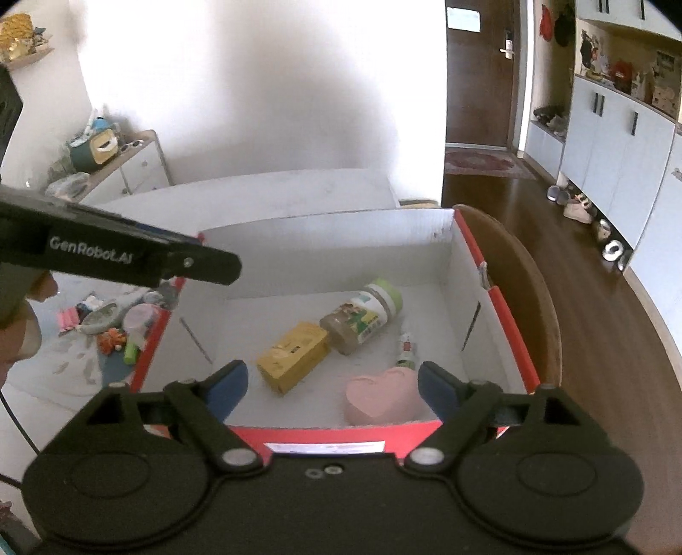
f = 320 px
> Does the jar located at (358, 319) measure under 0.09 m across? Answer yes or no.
Yes
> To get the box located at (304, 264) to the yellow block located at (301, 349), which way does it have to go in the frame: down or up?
Down
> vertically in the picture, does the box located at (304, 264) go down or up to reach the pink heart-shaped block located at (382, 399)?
Down
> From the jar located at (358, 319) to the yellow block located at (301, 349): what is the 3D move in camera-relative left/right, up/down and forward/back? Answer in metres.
Left 0.054 m, down 0.029 m and back 0.006 m
